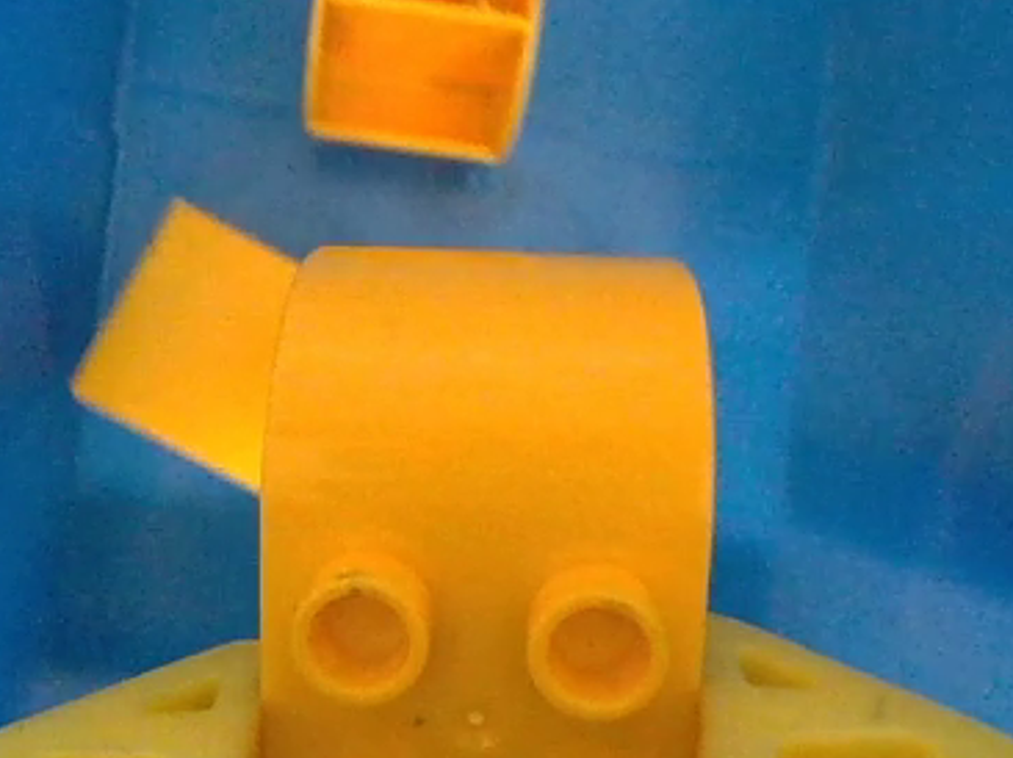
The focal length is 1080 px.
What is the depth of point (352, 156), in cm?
19.2
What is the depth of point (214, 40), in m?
0.190
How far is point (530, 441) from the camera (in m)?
0.074
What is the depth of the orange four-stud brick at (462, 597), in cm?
7.6
